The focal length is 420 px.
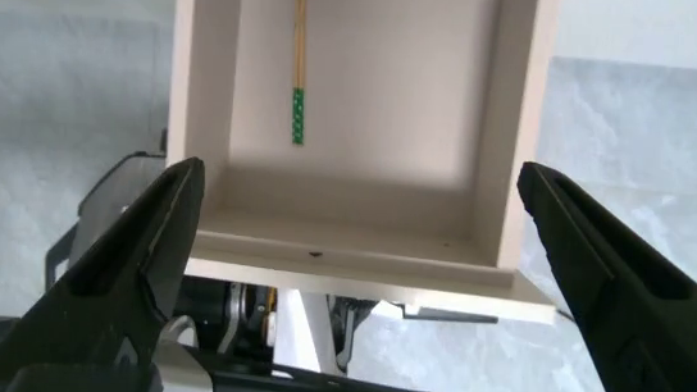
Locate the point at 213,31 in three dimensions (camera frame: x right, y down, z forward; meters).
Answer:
(-0.153, -0.186, 0.458)

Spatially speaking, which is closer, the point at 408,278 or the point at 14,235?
the point at 408,278

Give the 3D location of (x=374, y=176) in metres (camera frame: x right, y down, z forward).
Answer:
(0.035, -0.027, 0.570)

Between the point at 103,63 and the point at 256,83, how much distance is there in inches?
25.96

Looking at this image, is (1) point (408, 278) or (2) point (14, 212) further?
(2) point (14, 212)

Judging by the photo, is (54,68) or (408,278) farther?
(54,68)

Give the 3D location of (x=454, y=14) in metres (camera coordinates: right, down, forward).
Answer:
(0.134, -0.232, 0.528)

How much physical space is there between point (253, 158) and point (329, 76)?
0.152m

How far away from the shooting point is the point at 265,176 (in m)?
0.572

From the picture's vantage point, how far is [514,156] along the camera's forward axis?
42.7 cm

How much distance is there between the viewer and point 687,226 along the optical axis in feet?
3.025

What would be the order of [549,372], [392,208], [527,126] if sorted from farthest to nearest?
[549,372]
[392,208]
[527,126]

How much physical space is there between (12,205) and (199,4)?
98.7cm

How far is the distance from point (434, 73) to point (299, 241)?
11.07 inches

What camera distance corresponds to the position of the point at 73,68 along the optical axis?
97.9cm

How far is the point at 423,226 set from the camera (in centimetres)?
56.7

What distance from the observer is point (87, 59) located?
0.974m

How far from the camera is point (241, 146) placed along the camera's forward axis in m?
0.566

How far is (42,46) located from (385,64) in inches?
36.31

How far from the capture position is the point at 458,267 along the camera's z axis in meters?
0.431

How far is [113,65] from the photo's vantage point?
97.4cm

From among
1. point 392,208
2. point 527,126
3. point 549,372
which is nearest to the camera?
point 527,126

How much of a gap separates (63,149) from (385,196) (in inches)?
35.04
